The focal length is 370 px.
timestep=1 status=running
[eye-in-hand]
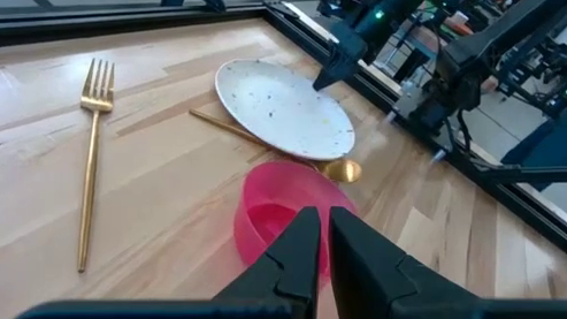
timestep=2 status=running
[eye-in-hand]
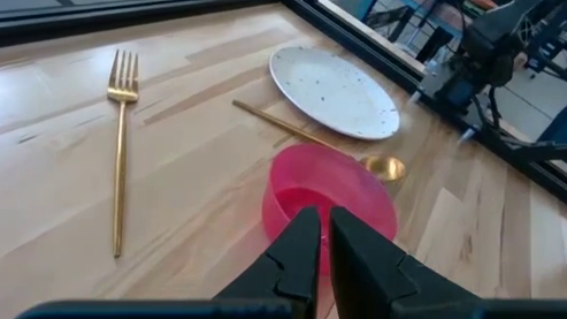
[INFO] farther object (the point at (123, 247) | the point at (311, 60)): The point at (311, 60).
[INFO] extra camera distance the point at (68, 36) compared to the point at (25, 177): 127 mm.
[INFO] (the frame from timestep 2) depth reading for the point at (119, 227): 266 mm.
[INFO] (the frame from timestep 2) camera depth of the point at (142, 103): 368 mm.
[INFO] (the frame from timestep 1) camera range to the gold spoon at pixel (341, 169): 451 mm.
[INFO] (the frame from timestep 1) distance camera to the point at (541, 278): 520 mm.
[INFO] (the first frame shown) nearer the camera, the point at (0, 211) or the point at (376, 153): The point at (0, 211).
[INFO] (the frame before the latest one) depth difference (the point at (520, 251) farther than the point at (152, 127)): 174 mm.
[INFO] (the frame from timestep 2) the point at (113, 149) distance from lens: 315 mm.
